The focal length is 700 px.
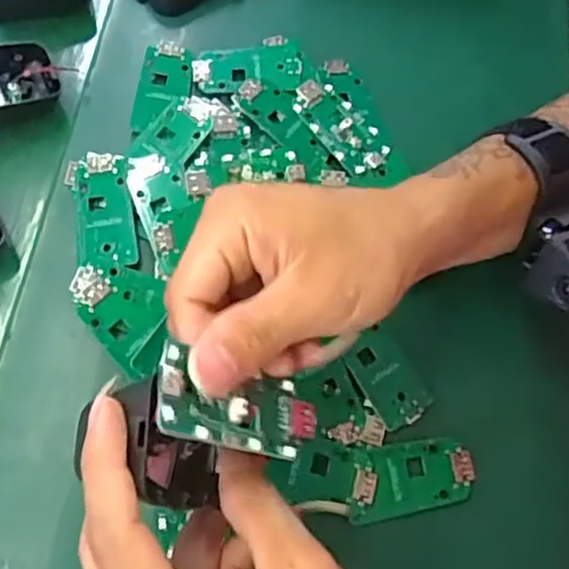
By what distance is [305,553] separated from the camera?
0.808ft

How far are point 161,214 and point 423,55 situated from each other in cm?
20.1

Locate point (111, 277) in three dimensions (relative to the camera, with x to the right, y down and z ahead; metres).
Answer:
(-0.088, -0.004, 0.351)

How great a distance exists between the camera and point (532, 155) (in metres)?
0.320

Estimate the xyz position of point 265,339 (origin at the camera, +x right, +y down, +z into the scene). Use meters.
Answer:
(-0.007, 0.019, 0.249)

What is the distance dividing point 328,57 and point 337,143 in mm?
65

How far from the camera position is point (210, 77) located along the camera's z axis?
40.1cm

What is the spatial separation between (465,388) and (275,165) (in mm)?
151

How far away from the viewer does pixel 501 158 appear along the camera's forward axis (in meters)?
0.314

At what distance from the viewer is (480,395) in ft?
1.191

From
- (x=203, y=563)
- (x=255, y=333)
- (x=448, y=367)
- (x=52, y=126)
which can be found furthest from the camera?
(x=52, y=126)

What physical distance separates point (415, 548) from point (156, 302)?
6.64 inches

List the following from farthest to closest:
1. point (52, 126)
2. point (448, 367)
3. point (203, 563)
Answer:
point (52, 126) > point (448, 367) > point (203, 563)

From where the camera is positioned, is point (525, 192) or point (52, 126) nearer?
point (525, 192)

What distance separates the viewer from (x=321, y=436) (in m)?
0.343

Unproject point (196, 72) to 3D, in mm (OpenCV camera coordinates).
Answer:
(-53, -126, 401)

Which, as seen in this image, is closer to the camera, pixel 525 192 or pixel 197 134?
pixel 525 192

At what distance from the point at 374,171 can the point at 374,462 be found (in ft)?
0.512

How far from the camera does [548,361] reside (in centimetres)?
36.4

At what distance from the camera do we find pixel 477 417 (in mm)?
362

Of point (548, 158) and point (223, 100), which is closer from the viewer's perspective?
point (548, 158)

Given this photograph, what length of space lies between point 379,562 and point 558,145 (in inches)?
8.24

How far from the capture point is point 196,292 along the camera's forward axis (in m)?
0.254
